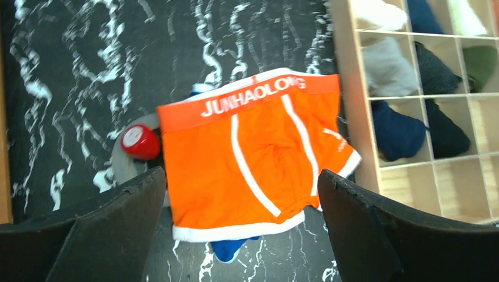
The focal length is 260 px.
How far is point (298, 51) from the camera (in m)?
0.419
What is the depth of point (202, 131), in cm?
31.1
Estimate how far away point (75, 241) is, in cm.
7.0
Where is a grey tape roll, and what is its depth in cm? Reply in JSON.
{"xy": [125, 170], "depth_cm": 28.8}
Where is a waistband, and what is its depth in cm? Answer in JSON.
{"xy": [212, 106], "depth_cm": 32.2}
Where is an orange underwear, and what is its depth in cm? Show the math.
Pixel: (253, 140)
Edges: (235, 82), (276, 232)
Size in pixels = √((276 − 235)² + (232 − 82)²) = 156 px
True size ≈ 21.5 cm
Depth = focal length × true size ÷ size in pixels = 260 × 21.5 ÷ 156 = 35.8 cm
